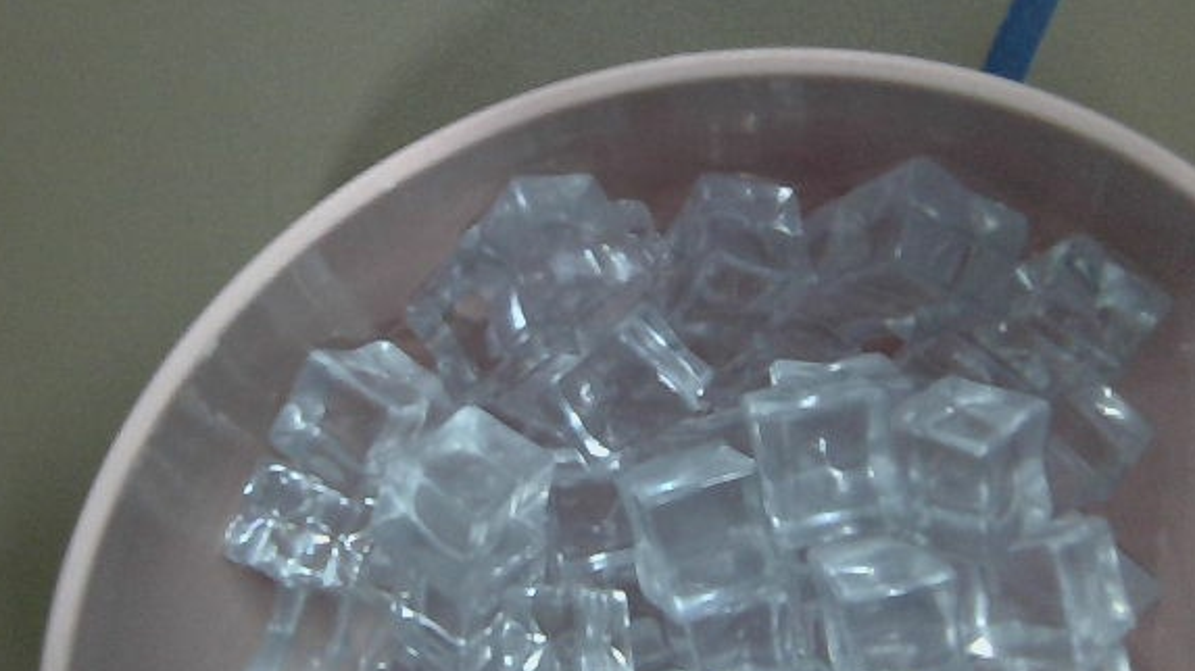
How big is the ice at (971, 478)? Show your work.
Real span: about 3.0 cm
Edges: (969, 381), (973, 556)
Apparent span = sqrt((973 - 969)^2 + (556 - 381)^2) = 175 px
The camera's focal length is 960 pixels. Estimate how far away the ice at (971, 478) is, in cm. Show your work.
Distance from the camera = focal length * real span / apparent span = 960 * 3.0 / 175 = 16.5 cm
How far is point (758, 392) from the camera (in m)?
0.172
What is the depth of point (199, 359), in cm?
12.5
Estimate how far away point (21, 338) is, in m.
0.223
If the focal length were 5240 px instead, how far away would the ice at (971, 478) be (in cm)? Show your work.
Distance from the camera = focal length * real span / apparent span = 5240 * 3.0 / 175 = 89.8 cm
